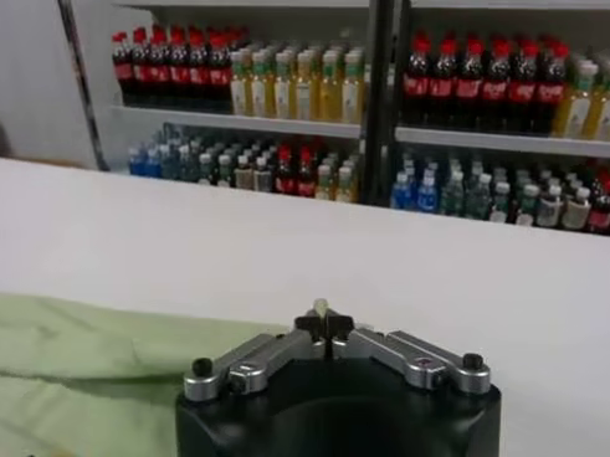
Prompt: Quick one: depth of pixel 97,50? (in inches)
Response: Its depth is about 82.8in.

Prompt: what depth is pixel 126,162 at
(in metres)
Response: Its depth is about 1.622m.

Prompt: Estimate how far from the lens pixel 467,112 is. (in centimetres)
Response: Approximately 118.3cm.

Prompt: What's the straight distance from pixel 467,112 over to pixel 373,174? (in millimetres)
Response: Estimated: 323mm.

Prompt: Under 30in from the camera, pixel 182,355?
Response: yes

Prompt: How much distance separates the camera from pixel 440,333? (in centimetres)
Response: Somewhere near 36.9cm.

